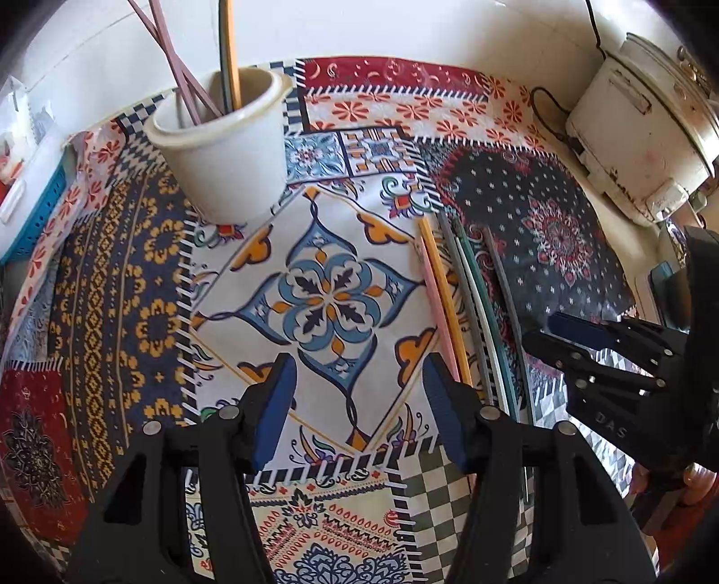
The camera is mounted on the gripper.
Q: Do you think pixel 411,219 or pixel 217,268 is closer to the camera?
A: Pixel 217,268
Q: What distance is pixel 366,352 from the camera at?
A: 16.7 cm
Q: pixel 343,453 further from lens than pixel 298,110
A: No
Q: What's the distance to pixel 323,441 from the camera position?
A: 14.4 cm
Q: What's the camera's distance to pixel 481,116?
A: 29.3 cm
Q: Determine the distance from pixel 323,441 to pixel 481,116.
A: 40.0 cm
